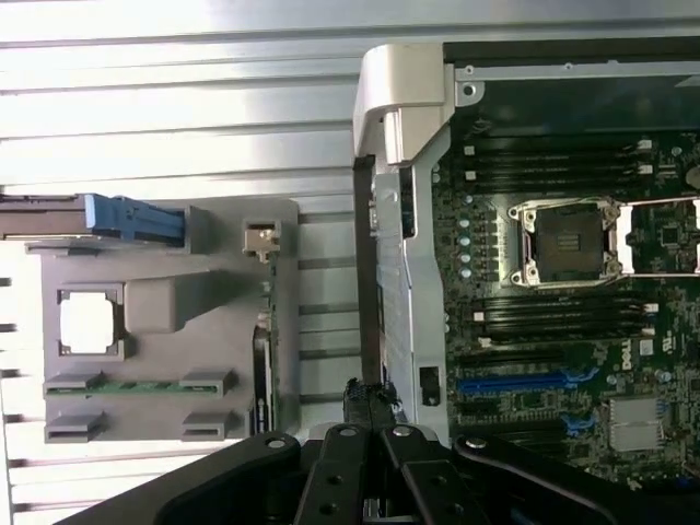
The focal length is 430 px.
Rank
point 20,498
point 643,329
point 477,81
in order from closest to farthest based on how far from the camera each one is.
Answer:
point 477,81 < point 643,329 < point 20,498

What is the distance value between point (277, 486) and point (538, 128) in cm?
34.6

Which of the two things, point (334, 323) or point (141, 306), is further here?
point (334, 323)

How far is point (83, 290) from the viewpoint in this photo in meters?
0.355

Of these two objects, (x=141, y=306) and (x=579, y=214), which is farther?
(x=579, y=214)

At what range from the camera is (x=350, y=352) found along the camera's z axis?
381 mm

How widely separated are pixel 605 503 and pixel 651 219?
371mm

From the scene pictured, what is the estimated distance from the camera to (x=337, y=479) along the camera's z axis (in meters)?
0.086

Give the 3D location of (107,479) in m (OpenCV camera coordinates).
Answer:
(-0.214, 0.188, 0.378)

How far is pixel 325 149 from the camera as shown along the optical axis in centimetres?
37.4

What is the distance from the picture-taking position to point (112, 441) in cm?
37.1

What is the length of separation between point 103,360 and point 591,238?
1.391ft

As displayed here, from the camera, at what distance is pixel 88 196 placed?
0.208m

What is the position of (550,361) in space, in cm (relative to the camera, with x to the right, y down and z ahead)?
(17.2, 8.0, 36.4)

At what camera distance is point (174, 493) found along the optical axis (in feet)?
0.260

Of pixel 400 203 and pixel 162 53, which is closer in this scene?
pixel 400 203

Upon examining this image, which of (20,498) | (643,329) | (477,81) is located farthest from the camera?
(20,498)

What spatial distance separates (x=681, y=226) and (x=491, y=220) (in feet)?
0.559

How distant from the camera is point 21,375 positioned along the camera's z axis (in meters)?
0.374

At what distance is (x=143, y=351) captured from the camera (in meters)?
0.370

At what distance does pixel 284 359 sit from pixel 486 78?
10.61 inches

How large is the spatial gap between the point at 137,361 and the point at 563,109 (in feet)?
1.268

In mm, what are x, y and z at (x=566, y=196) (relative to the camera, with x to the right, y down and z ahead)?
(185, -61, 364)
